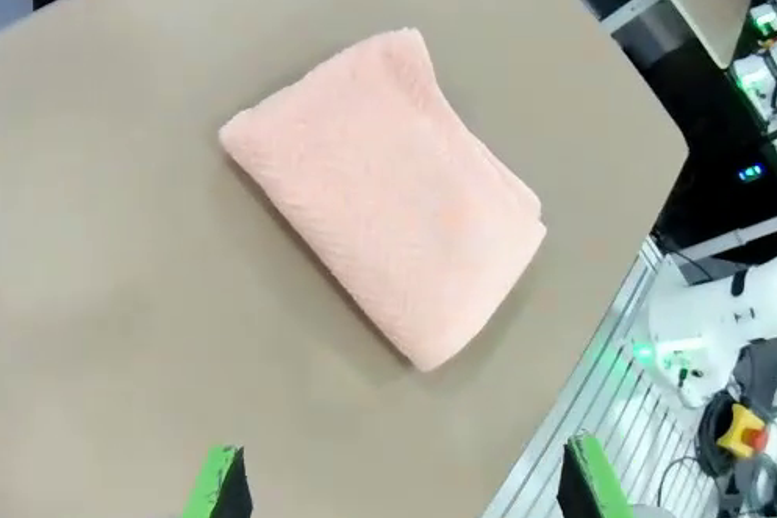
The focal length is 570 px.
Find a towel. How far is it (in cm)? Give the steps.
Location: (385, 187)
Edge pixels: (307, 74), (501, 301)
Size in pixels = sqrt((501 - 307)**2 + (301 - 74)**2) = 299 px
Real size ~ 24.5 cm
Distance from the camera = focal length * real size / size in pixels = 570 * 24.5 / 299 = 46.7 cm
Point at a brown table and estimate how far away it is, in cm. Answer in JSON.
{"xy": [66, 305], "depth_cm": 34.6}
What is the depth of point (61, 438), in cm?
32.3
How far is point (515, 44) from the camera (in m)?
0.68
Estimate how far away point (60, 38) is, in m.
0.38
